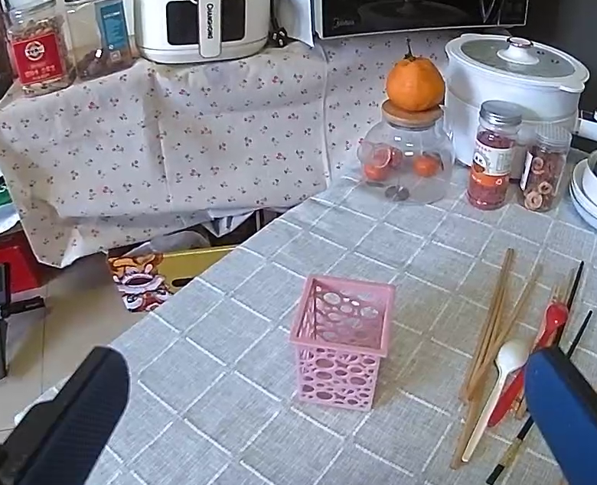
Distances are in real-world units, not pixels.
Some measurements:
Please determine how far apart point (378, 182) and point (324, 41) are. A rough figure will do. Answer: 278 mm
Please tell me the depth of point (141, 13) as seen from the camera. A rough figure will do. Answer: 674 mm
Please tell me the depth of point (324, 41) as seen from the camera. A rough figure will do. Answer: 761 mm
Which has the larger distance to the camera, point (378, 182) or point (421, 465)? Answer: point (378, 182)
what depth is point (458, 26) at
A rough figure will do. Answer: 771 mm
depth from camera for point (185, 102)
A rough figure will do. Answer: 732 mm
